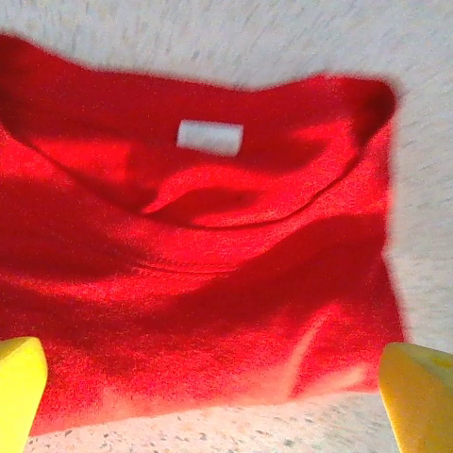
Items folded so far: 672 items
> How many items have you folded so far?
I have folded 672 items so far.
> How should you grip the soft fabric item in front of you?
Pinch a fold of the cloth firmly and lift slowly so it doesn't slip or bunch up.
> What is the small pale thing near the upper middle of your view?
It is a white label inside the neckline of a red garment.
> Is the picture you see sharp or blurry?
Somewhat blurry and grainy.
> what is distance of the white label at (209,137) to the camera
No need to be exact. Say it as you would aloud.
Six inches
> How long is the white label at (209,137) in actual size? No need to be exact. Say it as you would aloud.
One inch
